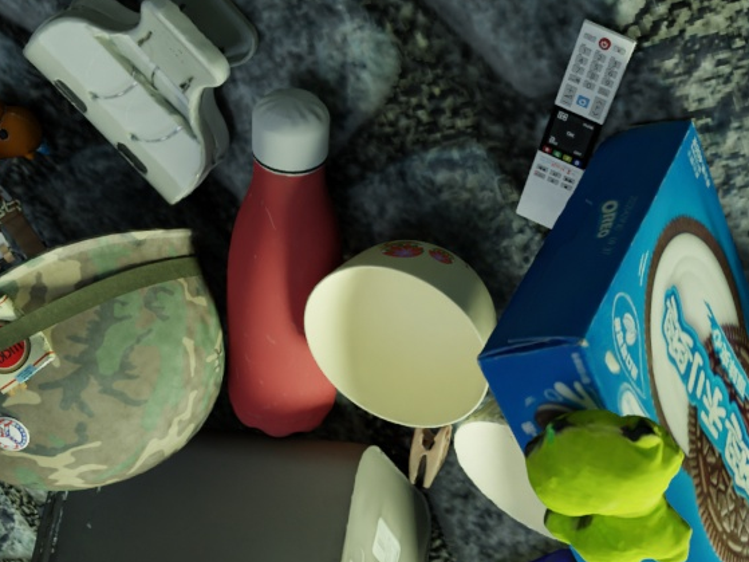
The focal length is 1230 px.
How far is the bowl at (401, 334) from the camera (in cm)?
74.5
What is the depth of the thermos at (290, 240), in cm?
76.3
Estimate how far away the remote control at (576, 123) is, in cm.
65.6
